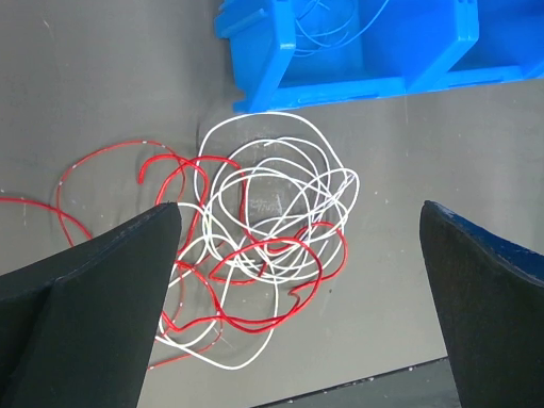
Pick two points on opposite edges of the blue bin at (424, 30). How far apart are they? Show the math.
True size: about 18.1 cm
Edges: (221, 7), (474, 2)
Size in the image = sqrt((474 - 221)^2 + (7 - 2)^2) = 253 px
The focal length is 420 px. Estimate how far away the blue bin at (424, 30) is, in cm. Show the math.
Distance from the camera = focal length * true size / size in the image = 420 * 18.1 / 253 = 30.0 cm
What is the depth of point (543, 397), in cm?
7.4
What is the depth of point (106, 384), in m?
0.095
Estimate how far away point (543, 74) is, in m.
0.434
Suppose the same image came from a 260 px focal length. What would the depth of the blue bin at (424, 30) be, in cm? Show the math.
Distance from the camera = focal length * true size / size in the image = 260 * 18.1 / 253 = 18.6 cm
